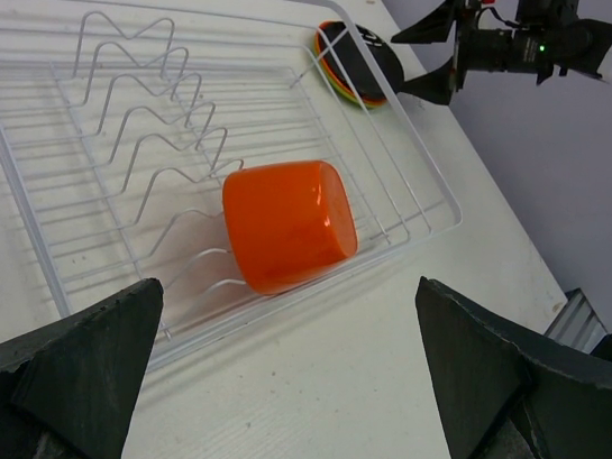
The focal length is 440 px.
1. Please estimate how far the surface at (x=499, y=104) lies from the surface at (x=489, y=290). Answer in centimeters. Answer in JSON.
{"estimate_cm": 37.5}
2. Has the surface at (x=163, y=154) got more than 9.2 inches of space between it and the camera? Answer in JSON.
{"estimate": true}
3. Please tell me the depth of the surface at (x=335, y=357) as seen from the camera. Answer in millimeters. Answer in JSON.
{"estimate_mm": 452}
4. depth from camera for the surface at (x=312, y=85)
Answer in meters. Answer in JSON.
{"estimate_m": 0.627}
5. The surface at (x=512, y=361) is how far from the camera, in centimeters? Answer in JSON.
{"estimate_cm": 7.8}
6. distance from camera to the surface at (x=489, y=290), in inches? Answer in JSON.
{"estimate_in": 26.2}
